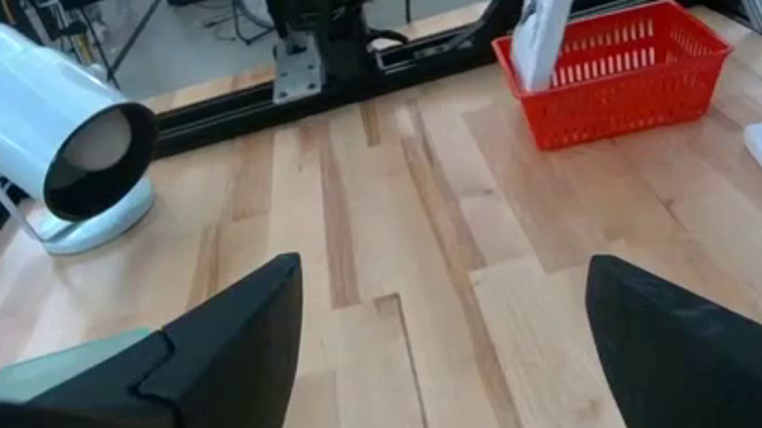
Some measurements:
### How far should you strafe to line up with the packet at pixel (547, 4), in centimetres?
Something like 10.0 centimetres right.

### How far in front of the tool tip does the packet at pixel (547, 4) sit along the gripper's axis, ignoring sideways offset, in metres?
0.353 metres in the pointing direction.

